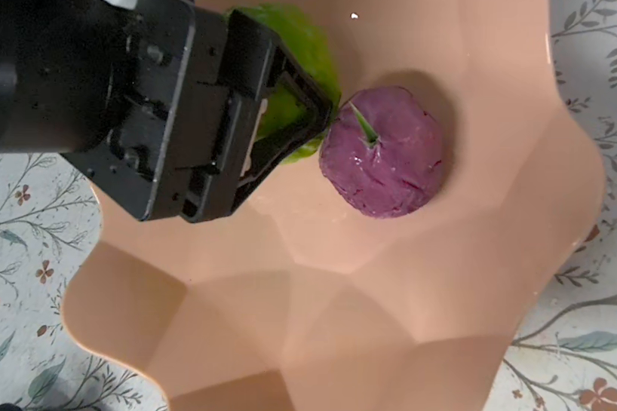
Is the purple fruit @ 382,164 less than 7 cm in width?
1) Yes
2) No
1
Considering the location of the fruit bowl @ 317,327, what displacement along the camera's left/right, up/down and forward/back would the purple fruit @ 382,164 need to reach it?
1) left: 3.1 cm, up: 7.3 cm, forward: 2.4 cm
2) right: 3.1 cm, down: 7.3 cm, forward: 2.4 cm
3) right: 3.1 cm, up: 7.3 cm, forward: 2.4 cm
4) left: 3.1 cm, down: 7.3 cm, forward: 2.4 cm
4
